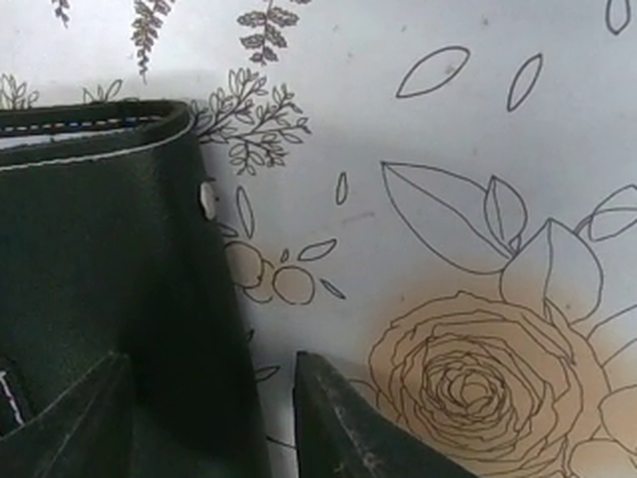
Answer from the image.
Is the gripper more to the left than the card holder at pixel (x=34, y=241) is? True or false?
False
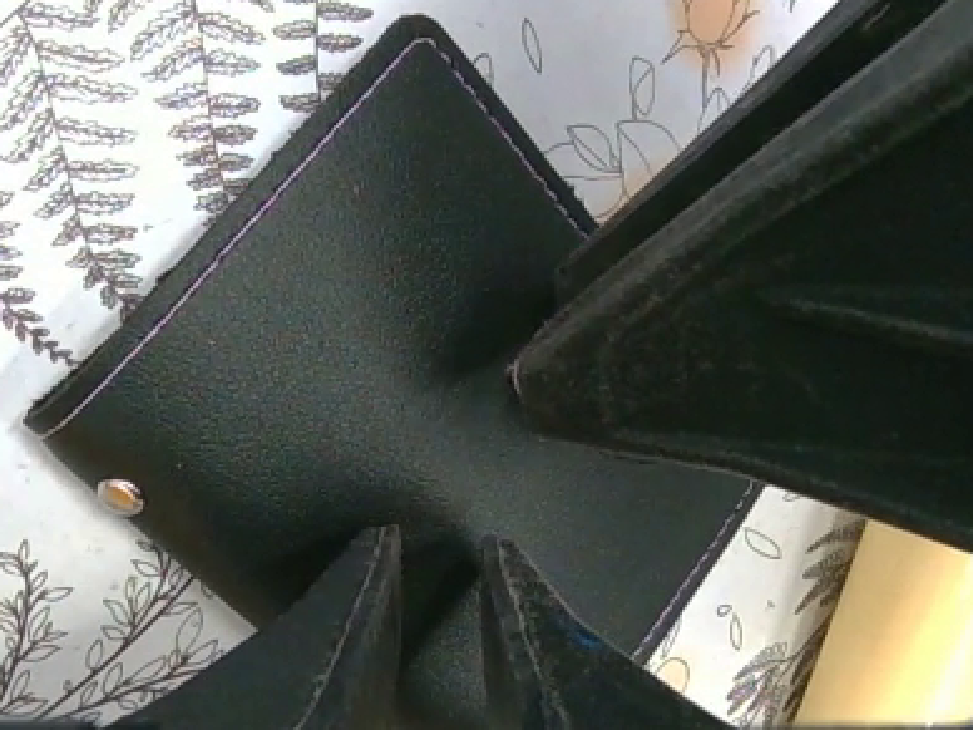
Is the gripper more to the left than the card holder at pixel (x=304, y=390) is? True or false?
False
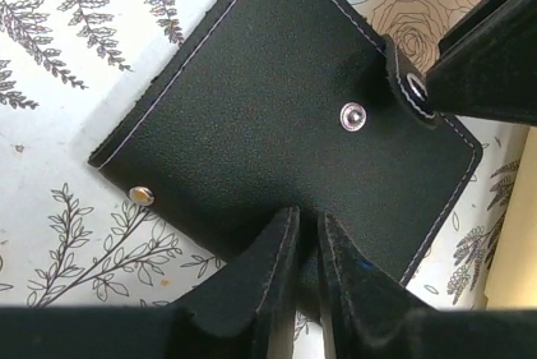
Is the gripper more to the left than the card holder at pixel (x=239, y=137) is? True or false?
False
